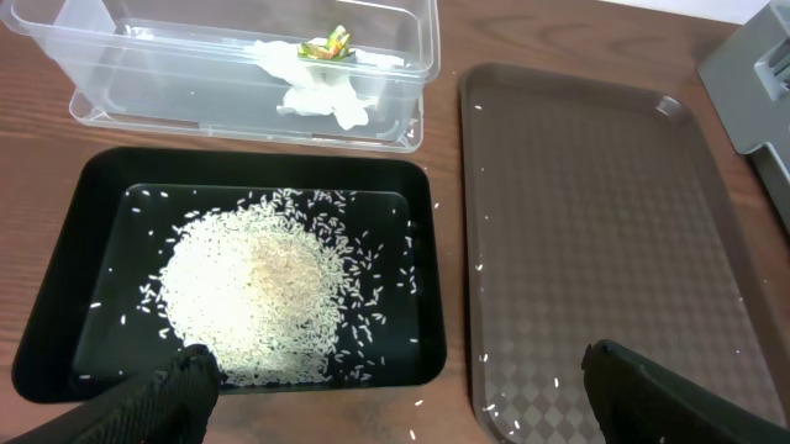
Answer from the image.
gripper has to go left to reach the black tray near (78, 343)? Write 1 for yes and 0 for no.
1
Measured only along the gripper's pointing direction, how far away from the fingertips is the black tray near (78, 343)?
14.3 centimetres
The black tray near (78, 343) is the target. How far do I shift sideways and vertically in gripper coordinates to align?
22.6 centimetres to the left and 12.9 centimetres down
